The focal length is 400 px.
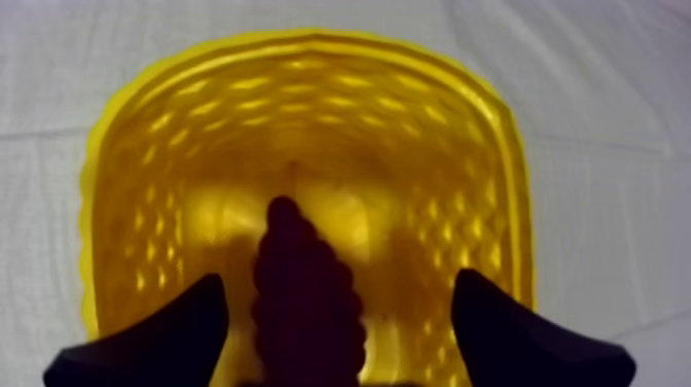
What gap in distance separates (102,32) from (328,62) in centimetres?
19.2

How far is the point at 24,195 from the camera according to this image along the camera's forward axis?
0.205 m

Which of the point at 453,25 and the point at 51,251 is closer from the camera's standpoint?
the point at 51,251

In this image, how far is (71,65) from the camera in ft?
0.728

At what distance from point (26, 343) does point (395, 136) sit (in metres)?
0.284

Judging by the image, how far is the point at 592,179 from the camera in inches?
11.64

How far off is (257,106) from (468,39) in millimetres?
186

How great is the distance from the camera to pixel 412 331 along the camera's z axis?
0.235 m

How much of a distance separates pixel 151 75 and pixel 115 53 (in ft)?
0.477

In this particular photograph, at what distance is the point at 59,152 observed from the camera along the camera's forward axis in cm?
21.4

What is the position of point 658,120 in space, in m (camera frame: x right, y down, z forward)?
(0.319, -0.078, 0.329)

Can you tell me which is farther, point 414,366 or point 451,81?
point 414,366

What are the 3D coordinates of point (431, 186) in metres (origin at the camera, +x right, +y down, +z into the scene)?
(0.041, -0.004, 0.218)

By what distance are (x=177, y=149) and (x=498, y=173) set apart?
0.155 metres

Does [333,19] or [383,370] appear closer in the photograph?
[383,370]

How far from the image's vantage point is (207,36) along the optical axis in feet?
0.805

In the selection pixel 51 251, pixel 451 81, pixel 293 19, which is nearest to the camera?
pixel 451 81

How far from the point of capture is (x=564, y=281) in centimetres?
27.7

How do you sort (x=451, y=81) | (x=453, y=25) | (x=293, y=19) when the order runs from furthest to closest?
(x=453, y=25), (x=293, y=19), (x=451, y=81)

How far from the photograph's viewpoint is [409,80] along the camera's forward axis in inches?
7.05

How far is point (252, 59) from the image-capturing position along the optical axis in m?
0.151

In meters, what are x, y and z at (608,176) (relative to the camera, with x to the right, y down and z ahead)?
(0.220, -0.016, 0.300)

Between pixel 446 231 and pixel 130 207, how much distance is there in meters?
0.158
